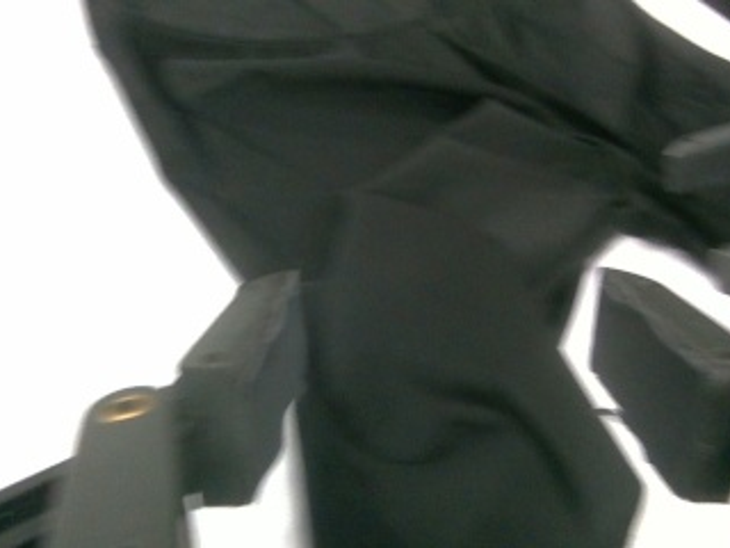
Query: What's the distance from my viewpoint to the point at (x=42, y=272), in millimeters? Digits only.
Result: 166
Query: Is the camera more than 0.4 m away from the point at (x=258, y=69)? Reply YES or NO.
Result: NO
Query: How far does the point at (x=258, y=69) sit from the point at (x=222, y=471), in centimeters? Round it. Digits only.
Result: 20
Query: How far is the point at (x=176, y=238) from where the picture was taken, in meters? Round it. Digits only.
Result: 0.18
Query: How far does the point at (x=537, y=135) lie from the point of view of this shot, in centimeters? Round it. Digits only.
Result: 24
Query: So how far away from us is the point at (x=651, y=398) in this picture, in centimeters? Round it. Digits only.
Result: 8
